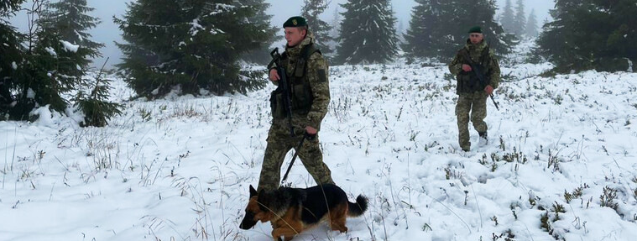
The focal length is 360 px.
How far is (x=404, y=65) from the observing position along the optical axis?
93.3ft

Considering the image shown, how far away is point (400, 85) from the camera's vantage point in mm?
16531

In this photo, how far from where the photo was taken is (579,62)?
15869 mm

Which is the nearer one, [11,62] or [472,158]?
[472,158]

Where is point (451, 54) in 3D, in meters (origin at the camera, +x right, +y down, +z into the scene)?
(9.71, -4.85, 26.07)

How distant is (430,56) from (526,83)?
1658 centimetres

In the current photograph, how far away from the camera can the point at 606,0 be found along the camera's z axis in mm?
15408

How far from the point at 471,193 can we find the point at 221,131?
5.55 meters

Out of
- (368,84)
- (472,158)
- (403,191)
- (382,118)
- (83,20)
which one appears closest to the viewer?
(403,191)

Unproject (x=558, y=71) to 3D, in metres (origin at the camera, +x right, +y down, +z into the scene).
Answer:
(11.39, -2.31, 16.59)

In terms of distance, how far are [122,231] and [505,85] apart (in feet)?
46.1

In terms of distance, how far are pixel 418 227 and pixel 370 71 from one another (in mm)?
20378

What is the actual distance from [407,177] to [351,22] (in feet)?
92.1

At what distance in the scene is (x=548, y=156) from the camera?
19.0 feet

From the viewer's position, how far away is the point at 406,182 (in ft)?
16.8

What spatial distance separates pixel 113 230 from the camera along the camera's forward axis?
3.75m

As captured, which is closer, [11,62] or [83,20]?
[11,62]

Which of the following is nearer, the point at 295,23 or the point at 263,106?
the point at 295,23

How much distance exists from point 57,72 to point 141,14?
224 inches

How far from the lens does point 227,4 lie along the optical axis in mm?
13351

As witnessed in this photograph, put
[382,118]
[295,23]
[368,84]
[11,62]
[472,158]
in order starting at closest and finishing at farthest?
[295,23], [472,158], [11,62], [382,118], [368,84]

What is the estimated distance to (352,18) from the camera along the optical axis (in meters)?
31.6

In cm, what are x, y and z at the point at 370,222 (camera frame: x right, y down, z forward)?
(57, 111, 391)
